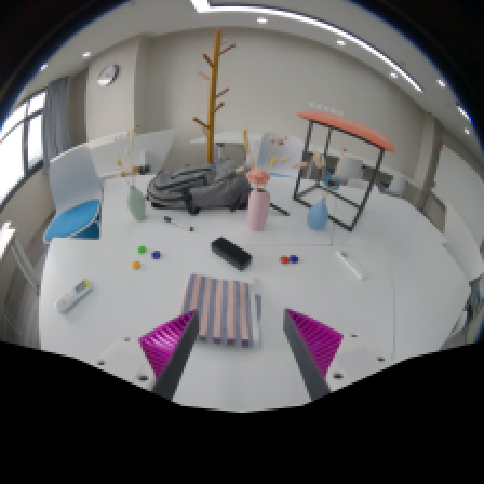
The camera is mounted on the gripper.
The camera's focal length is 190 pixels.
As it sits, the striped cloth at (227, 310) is 2.1 cm tall.
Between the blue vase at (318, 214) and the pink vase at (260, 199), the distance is 26.0 cm.
